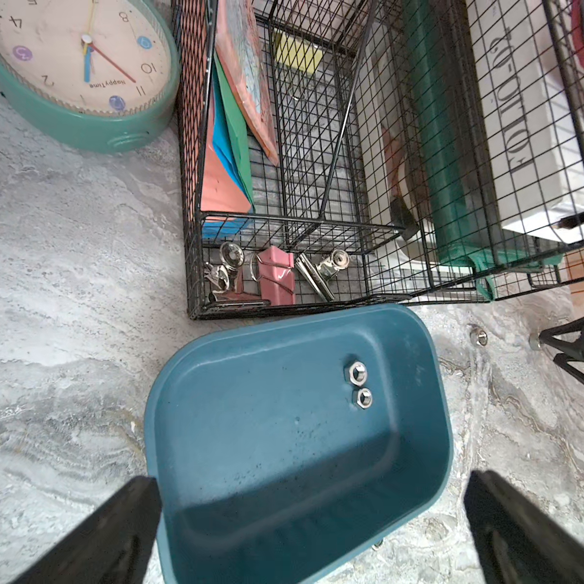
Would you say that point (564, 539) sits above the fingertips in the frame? No.
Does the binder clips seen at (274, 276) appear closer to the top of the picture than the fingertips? Yes.
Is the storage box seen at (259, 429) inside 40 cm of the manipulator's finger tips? yes
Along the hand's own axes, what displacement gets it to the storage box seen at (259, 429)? The TCP reaches the storage box seen at (259, 429) after a tool-frame translation of 4.5 cm left, 12.8 cm down and 13.6 cm forward.
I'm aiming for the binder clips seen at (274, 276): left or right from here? Left, no doubt.
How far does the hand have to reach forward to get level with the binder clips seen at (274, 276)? About 19.5 cm, forward only.
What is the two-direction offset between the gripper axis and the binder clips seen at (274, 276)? Move the gripper 3.3 cm left and 2.2 cm down.
